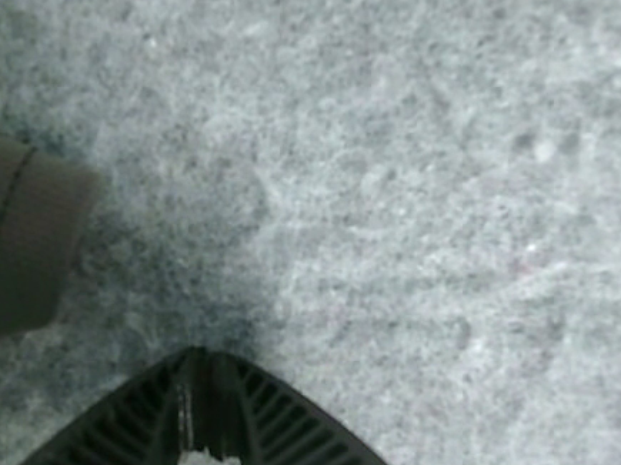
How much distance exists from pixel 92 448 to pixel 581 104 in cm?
10.8

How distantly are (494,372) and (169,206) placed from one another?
0.244 ft

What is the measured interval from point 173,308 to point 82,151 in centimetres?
3.8

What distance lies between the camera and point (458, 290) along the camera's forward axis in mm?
130

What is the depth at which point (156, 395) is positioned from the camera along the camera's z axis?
109 mm

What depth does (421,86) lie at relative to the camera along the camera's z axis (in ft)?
0.423

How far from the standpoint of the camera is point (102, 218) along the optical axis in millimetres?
132

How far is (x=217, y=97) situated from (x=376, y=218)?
0.040m

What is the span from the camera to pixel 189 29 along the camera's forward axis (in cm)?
13.0

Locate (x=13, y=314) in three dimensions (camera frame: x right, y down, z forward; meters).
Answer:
(-0.057, 0.016, 0.122)

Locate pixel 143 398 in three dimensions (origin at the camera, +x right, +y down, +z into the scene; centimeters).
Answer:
(-2.8, 2.8, 10.6)

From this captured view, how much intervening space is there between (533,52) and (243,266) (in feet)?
0.233

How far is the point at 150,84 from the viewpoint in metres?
0.132

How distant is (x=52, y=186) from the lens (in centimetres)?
12.2

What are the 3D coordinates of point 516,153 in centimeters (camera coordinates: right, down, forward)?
(4.0, -1.6, 12.9)

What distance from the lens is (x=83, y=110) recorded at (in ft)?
0.435

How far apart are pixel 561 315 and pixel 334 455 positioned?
0.194 feet

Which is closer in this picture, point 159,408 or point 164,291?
point 159,408

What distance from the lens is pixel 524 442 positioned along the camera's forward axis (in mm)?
131
